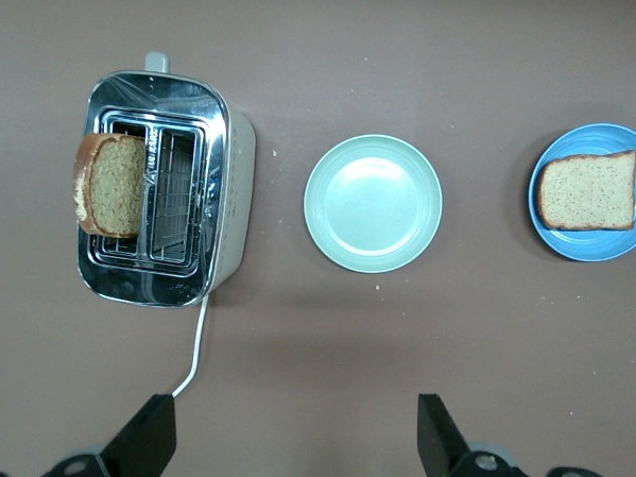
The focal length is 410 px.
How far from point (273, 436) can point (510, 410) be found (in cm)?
38.5

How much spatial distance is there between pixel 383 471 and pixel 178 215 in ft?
1.715

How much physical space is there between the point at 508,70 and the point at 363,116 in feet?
0.719

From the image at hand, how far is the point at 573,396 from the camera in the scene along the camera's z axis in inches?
25.37

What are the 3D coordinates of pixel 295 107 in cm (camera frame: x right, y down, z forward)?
(-3.2, -19.0, 60.4)

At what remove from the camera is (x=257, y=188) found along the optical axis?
24.28 inches

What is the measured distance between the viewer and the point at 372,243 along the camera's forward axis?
2.018ft

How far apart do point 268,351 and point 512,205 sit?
435mm

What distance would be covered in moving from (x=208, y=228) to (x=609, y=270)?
59.8cm

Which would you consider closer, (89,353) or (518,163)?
(518,163)

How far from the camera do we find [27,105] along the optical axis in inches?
24.01

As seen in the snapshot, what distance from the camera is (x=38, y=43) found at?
60.0 centimetres

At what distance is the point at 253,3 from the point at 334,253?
0.375 metres

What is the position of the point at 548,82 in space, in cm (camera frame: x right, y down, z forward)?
(33.6, -22.7, 59.4)

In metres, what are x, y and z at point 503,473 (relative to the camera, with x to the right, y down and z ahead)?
(0.045, 0.057, 0.098)

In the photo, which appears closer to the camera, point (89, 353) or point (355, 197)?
point (355, 197)

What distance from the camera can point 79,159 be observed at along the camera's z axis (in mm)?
383

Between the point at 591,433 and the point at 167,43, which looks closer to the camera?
the point at 167,43

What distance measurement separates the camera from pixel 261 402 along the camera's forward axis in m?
0.653

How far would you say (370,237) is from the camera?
61.4 centimetres

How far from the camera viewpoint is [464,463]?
0.103 meters
